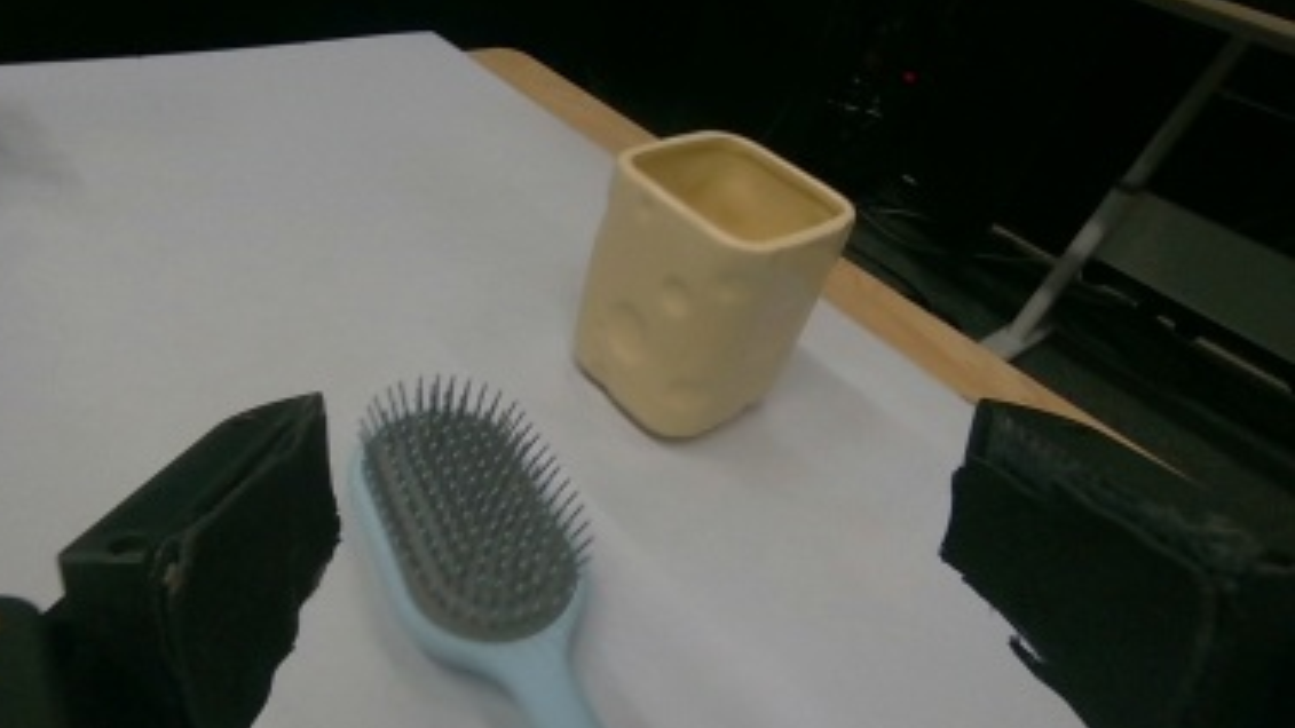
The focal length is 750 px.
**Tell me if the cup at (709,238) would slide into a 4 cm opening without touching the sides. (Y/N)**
N.

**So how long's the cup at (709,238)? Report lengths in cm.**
13.6 cm.

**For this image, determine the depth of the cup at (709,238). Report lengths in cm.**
27.6 cm.

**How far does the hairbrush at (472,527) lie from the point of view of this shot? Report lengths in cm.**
26.0 cm.

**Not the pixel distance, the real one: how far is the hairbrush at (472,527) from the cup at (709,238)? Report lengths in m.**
0.136 m.

